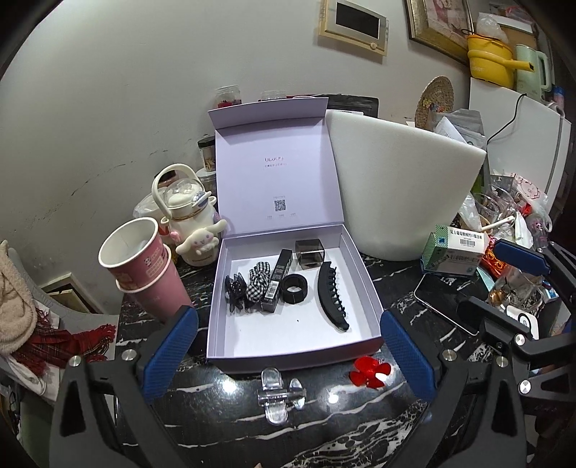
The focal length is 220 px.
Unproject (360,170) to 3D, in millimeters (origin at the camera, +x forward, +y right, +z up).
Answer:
(345, 124, 124)

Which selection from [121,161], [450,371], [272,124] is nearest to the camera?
[450,371]

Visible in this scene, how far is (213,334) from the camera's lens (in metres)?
0.259

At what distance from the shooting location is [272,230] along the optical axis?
0.387m

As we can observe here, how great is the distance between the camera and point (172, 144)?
47.8cm

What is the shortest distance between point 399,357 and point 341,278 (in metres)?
0.286

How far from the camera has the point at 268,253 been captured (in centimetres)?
41.4

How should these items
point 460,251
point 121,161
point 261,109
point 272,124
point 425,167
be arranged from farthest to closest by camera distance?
point 121,161
point 272,124
point 261,109
point 460,251
point 425,167

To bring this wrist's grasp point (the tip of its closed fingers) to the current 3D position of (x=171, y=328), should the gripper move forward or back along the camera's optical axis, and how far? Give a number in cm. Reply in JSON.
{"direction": "back", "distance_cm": 4.7}

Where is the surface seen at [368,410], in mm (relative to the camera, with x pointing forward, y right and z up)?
(202, 101, -207)

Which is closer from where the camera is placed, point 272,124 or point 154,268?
point 154,268

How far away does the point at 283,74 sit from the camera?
0.450 meters

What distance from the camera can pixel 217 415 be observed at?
0.208 metres

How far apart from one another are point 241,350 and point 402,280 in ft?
0.960

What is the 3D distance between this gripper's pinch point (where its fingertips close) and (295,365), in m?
0.169

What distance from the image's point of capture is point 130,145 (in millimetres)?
431

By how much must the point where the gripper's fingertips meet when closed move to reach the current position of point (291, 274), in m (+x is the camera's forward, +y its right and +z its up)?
(0.252, 0.008, -0.018)

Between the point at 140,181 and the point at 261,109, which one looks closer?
the point at 261,109

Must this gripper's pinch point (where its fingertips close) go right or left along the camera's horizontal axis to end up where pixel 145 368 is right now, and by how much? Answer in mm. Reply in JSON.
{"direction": "left", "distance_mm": 50}

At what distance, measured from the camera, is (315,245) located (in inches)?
15.15

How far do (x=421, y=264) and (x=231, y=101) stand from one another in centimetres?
54.5

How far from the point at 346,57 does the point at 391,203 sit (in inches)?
19.12

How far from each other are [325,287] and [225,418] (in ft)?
0.793

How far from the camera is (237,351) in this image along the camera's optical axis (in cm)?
28.0

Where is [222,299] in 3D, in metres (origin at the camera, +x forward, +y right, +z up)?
(0.322, -0.099, -0.085)

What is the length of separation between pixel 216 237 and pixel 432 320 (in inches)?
15.42

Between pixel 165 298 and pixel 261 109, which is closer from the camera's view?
pixel 165 298
